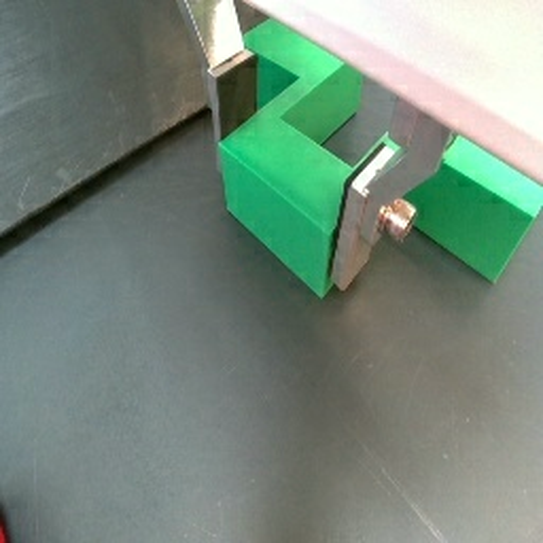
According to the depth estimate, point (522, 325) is 5 inches from the camera.
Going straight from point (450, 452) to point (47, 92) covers 8 inches.
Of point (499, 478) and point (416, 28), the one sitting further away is point (499, 478).
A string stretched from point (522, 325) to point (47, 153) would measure 9 inches.
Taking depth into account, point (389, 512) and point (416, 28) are 4 inches apart.
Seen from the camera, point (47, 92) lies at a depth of 6 inches.
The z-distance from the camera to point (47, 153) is 6 inches.
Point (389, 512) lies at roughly 4 inches from the camera.
